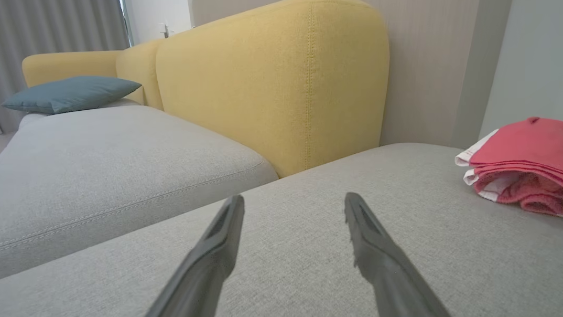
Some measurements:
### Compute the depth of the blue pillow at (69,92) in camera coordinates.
125.9 cm

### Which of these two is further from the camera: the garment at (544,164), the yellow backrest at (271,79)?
the yellow backrest

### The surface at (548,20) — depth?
59.8 cm

